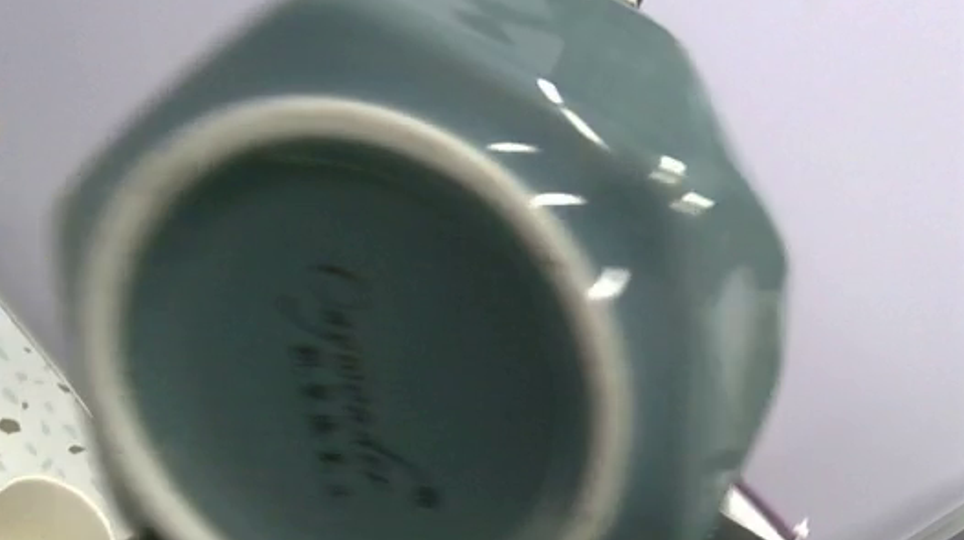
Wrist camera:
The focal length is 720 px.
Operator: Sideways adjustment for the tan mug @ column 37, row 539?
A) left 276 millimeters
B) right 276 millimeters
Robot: A)
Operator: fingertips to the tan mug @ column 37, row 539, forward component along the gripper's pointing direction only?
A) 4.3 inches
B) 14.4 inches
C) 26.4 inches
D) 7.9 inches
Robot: A)
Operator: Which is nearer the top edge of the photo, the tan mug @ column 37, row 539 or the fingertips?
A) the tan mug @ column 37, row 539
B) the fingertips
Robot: B)
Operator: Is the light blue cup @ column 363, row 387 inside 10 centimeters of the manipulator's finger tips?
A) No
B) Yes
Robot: B)
